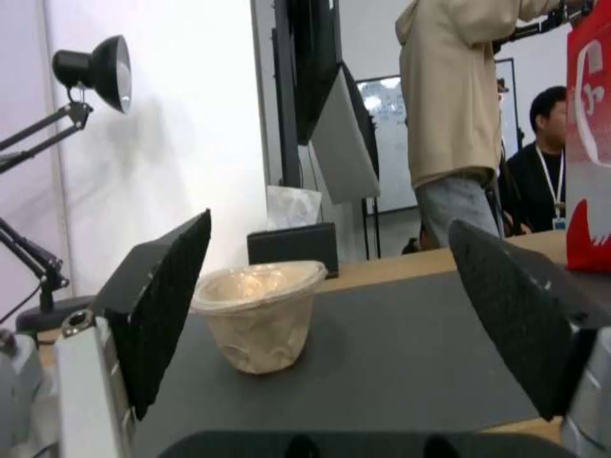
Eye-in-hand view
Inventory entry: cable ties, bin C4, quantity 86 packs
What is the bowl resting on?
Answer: The bowl is on the dark grey mat.
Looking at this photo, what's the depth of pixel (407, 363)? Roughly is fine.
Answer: 11 inches.
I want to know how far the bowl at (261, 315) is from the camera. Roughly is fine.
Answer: 10 inches.
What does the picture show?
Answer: A robot gripper is open over a table with a dark mat and a plastic-covered bowl, with people standing and sitting in the background.
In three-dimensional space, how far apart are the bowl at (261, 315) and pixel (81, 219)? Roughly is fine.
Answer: 32 inches.
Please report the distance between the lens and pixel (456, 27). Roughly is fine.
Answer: 47 inches.
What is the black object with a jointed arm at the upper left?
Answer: A desk lamp
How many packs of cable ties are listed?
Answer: The entry lists 86 packs of cable ties.
